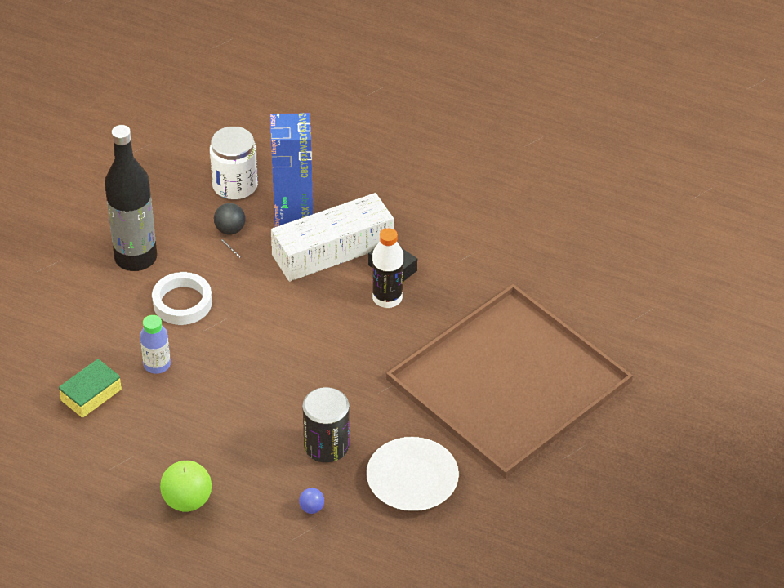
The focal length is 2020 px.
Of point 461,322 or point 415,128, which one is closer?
point 461,322

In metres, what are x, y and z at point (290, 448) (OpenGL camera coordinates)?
(-0.166, -0.253, -3.305)

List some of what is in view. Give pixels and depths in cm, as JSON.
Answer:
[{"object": "bottle", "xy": [130, 207], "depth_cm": 345.0}]

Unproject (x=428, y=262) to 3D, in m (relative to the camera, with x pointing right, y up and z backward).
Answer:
(0.064, 0.056, -3.591)

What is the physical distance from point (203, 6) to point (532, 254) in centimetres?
92.2

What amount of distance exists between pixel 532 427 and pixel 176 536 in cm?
61.2

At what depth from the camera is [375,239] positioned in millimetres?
3585

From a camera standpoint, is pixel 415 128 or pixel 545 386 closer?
pixel 545 386

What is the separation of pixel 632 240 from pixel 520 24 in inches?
24.46

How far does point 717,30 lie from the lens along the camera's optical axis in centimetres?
402.7

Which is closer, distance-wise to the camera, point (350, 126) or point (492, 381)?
point (492, 381)

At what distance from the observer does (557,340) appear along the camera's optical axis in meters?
3.467

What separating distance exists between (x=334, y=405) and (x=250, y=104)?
0.856 metres

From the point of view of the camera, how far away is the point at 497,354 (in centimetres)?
344.3

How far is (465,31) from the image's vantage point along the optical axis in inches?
158.12

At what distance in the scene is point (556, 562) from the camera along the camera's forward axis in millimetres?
3161

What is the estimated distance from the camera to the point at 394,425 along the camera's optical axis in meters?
3.340

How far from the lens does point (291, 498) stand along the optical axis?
3.238 metres
